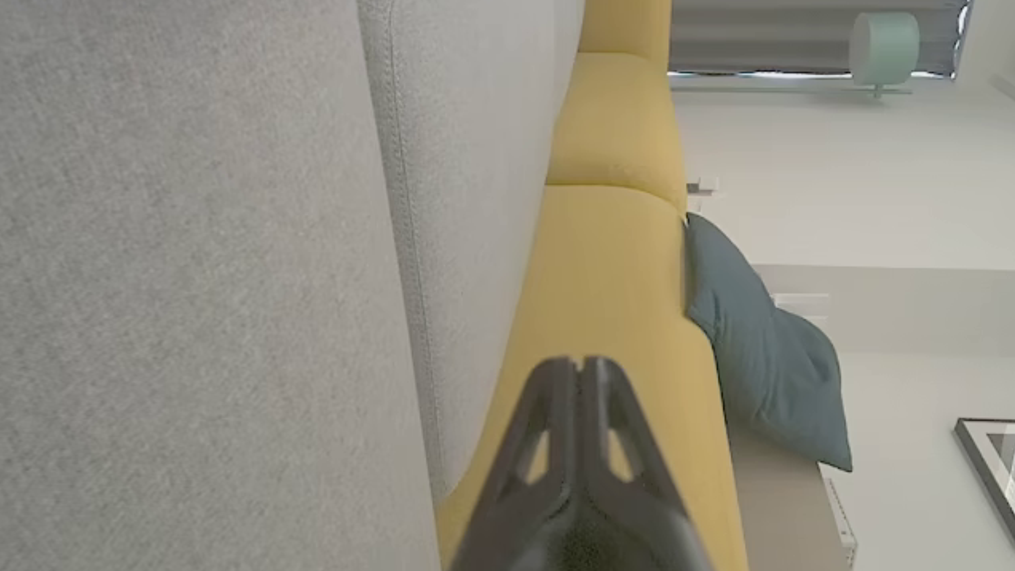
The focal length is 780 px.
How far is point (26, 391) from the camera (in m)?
0.165
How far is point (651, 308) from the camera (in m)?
1.297
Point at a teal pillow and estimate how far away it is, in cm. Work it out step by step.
Position in the image: (774, 353)
Endpoints: (723, 235), (810, 458)
Apparent size = √((810 - 723)² + (458 - 235)²) = 239 px
Actual size ≈ 45.8 cm
Distance = focal length · actual size / apparent size = 780 · 45.8 / 239 = 149.5 cm
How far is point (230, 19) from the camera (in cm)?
24.4
